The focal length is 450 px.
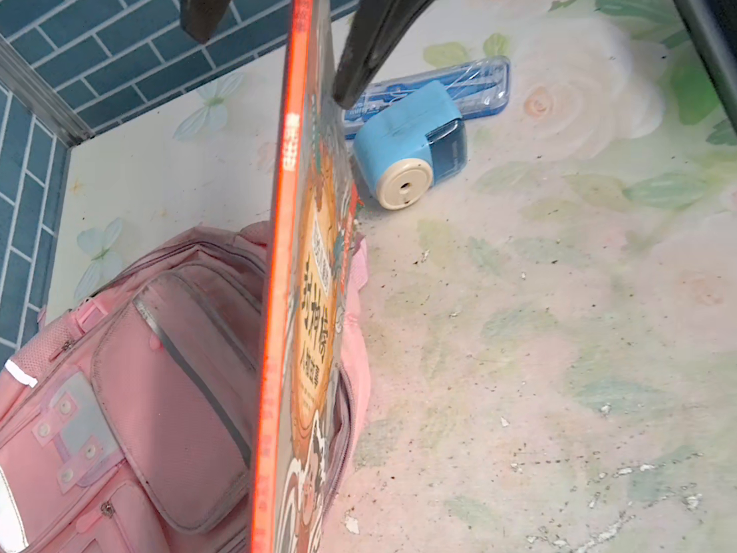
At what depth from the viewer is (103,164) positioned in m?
0.619

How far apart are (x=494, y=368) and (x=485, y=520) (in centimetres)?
10.8

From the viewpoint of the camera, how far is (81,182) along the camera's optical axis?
617 millimetres

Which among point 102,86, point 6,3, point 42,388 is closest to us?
point 42,388

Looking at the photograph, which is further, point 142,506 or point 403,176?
point 403,176

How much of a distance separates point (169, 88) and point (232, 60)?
0.108m

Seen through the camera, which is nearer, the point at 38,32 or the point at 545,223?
the point at 545,223

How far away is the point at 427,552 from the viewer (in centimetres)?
32.8

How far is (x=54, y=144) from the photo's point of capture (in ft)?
2.133

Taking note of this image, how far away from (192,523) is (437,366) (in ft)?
0.765

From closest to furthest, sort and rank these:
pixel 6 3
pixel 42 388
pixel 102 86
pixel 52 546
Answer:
1. pixel 52 546
2. pixel 42 388
3. pixel 6 3
4. pixel 102 86

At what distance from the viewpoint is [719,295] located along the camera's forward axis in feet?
1.246

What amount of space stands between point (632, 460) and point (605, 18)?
365mm

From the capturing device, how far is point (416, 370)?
39.3 centimetres

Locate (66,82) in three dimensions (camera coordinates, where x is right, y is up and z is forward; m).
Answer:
(-0.456, 0.278, 0.637)

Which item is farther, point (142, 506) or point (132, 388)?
point (132, 388)

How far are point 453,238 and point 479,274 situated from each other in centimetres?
4.1

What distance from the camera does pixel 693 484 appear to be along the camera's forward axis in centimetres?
32.9

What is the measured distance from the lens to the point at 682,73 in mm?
465

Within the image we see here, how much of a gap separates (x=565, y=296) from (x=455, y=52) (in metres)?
0.272

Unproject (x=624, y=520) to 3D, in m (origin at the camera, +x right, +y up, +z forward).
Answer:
(0.162, -0.152, 0.323)

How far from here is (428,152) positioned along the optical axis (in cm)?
42.8

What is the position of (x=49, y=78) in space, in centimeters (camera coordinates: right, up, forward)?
(-47.7, 28.0, 62.5)
